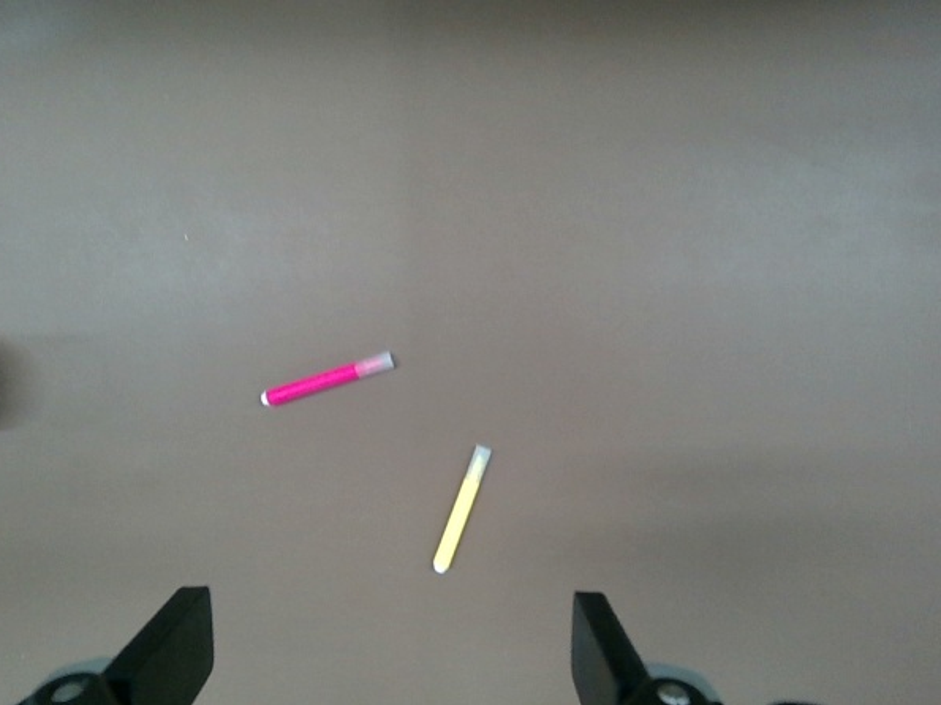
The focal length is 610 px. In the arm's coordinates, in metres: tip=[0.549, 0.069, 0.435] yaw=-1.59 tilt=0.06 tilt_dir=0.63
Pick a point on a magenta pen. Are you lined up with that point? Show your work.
Magenta pen: pixel (377, 364)
Going straight down, the gripper lands at: (440, 411)
Error right in the image ≈ -0.061 m
Error up in the image ≈ 0.047 m
Image right, in the arm's axes = (cos(yaw), sin(yaw)) = (cos(-1.59), sin(-1.59)) = (-0.019, -1.000)
Image up, in the arm's axes = (-sin(yaw), cos(yaw)) = (1.000, -0.019)
Move = error right · image right + error up · image up = -0.061 · (-0.019, -1.000) + 0.047 · (1.000, -0.019) = (0.048, 0.060) m
Goal = tip + move = (0.549, 0.069) + (0.048, 0.060) = (0.597, 0.129) m
Length of the move = √(0.048² + 0.060²) = 0.077 m
Lined up (within 0.02 m)? 0.077 ≥ 0.02, so no
